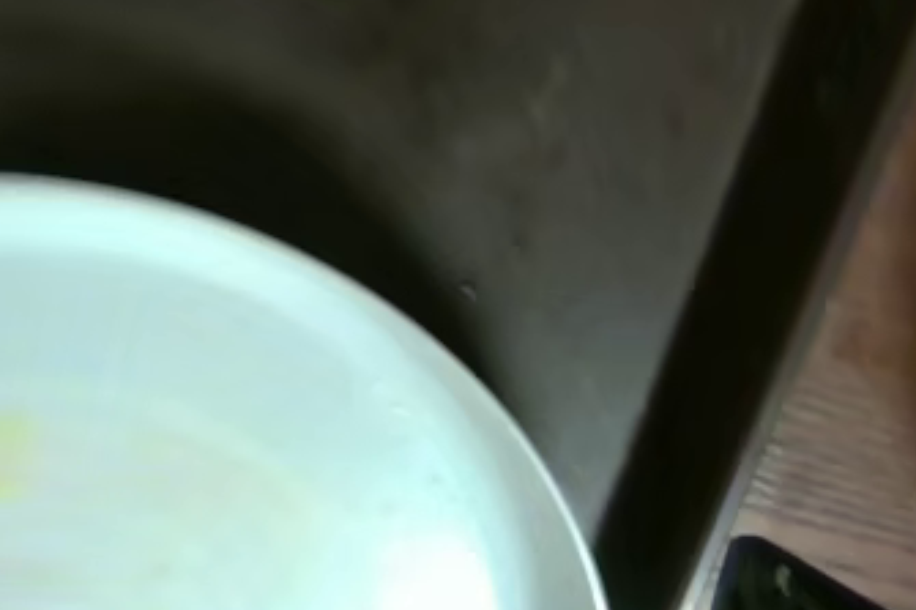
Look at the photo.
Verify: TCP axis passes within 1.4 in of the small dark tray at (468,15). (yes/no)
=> No.
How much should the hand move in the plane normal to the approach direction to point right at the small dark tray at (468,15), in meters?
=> 0.02 to the right / 0.05 up
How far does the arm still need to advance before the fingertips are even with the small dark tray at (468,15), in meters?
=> 0.07
